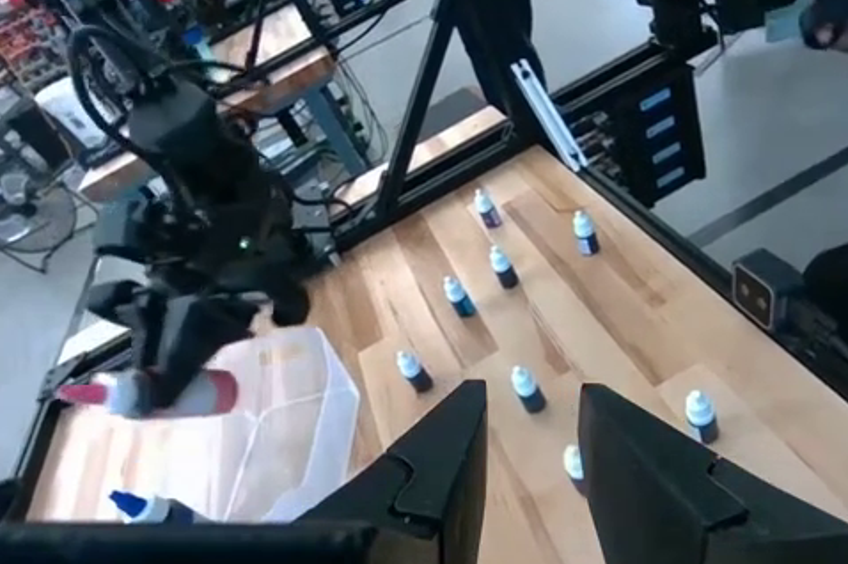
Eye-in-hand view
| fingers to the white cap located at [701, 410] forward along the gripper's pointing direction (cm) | 24.8 |
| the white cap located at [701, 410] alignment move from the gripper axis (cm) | right by 13.2, down by 14.0 |
